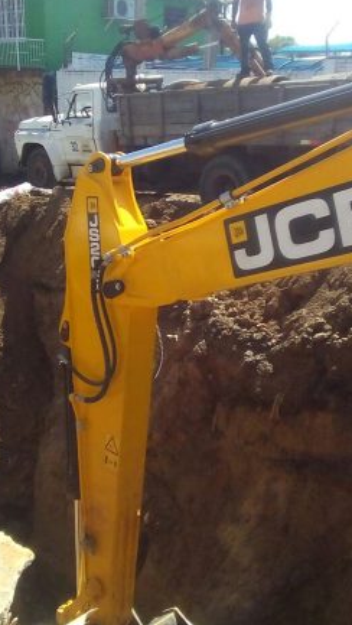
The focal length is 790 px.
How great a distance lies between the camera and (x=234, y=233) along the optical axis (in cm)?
363

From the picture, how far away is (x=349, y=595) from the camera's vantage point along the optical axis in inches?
206

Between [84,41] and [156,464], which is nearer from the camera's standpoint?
[156,464]

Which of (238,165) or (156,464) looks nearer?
(156,464)

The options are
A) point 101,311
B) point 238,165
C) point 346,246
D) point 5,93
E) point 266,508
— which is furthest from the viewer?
point 5,93

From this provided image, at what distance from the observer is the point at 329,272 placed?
683 centimetres

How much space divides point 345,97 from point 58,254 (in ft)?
23.3

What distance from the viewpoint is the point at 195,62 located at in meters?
20.7

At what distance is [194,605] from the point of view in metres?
6.29

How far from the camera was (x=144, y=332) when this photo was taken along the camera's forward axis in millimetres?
4245

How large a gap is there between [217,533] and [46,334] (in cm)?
419

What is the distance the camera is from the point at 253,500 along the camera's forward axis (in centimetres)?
632

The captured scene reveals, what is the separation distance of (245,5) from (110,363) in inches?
335

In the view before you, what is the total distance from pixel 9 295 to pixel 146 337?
6.32m

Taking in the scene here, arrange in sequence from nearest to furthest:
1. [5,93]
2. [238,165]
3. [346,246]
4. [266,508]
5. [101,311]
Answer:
[346,246] → [101,311] → [266,508] → [238,165] → [5,93]

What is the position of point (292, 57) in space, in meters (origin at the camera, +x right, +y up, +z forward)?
(2.82, 6.20, 19.06)

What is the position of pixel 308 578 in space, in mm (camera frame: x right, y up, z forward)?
(951, -1911, 5680)

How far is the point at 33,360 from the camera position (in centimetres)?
973

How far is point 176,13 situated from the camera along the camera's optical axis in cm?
2848

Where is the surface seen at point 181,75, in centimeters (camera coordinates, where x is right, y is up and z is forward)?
(11, 524, 1742)

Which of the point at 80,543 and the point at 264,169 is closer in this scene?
the point at 80,543

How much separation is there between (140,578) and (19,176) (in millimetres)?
17407

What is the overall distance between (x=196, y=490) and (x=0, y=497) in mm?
2802
